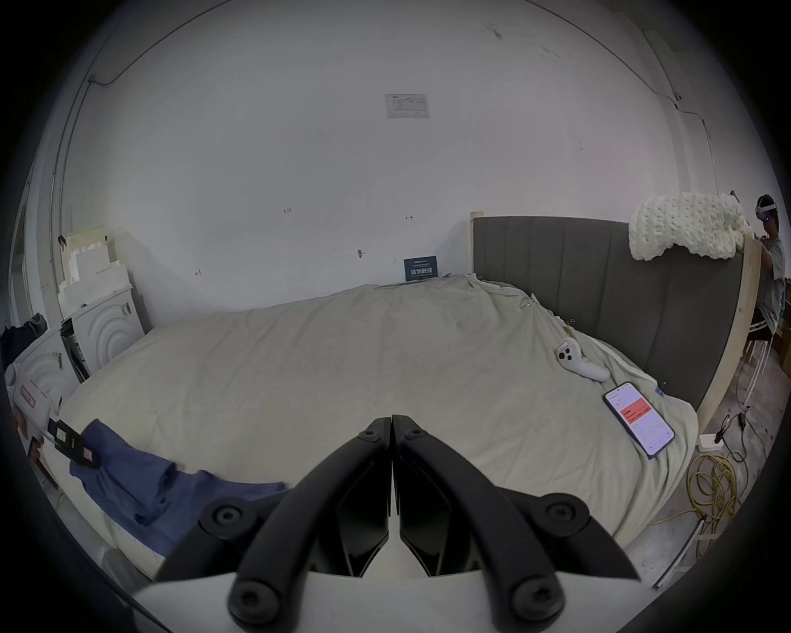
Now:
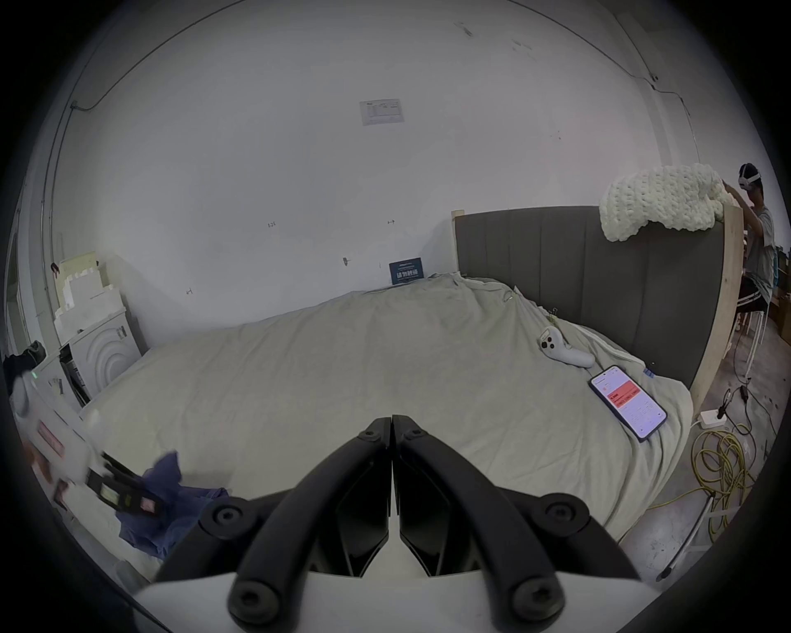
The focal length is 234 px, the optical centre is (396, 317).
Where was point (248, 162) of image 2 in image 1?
[268, 146]
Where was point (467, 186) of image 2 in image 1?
[488, 188]
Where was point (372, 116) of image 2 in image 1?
[398, 110]
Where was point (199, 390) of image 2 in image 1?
[202, 375]
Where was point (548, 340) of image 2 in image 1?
[565, 351]
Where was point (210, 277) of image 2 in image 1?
[220, 260]
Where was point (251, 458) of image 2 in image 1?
[256, 453]
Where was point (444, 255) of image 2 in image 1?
[460, 255]
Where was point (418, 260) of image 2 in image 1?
[433, 258]
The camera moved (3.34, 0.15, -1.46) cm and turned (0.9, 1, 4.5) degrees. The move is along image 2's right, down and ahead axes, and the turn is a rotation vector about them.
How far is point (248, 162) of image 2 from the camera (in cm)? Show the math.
Match in image 1: (268, 146)
Lens distortion: too large to triangulate
Depth by eye: about 88.4 cm
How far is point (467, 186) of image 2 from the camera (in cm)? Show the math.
Match in image 1: (488, 188)
Lens distortion: too large to triangulate
Depth by eye: about 115.2 cm
